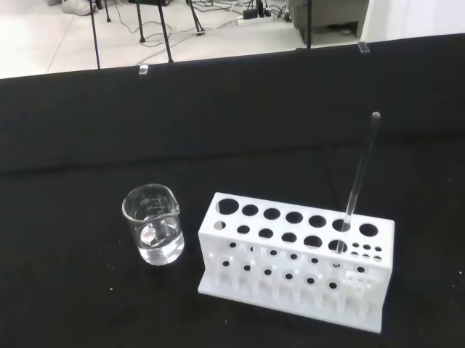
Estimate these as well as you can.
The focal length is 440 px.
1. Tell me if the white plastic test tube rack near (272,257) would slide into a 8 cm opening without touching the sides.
no
